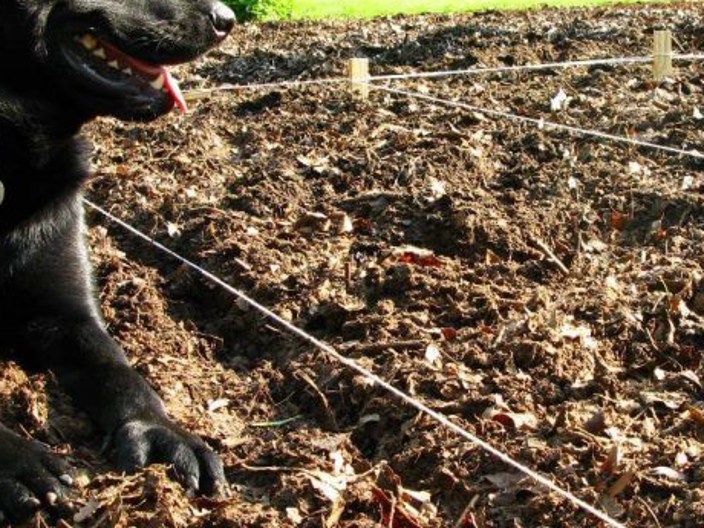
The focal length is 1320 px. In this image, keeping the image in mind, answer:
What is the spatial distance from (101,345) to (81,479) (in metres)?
0.57

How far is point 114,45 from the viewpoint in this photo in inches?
131

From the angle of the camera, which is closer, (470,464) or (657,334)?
(470,464)

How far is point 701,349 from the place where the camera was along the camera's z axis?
3390 millimetres

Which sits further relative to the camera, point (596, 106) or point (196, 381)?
point (596, 106)

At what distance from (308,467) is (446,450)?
0.99 feet

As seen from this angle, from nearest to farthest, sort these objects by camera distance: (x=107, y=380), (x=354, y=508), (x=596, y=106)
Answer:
(x=354, y=508) < (x=107, y=380) < (x=596, y=106)

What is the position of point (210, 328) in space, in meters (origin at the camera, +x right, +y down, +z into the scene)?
(-0.41, 0.19, 3.90)

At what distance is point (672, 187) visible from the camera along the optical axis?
4694mm

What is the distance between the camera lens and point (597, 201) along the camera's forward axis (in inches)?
183

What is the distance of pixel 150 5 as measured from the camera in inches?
132

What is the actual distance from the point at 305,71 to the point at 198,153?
7.82ft

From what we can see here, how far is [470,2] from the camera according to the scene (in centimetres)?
1387

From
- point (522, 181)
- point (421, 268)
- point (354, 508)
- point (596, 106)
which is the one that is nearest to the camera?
point (354, 508)

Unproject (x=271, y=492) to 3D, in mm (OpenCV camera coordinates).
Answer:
(-167, 479, 2812)

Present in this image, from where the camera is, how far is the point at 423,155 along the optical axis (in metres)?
5.29

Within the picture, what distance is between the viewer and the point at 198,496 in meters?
2.78

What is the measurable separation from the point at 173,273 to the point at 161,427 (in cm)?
142

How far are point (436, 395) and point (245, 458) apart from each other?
0.49 meters

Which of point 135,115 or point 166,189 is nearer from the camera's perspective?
point 135,115

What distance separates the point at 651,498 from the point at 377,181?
8.43ft

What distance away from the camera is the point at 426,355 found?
3420 mm

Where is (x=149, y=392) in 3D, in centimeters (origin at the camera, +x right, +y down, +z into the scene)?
(-47, 30, 315)
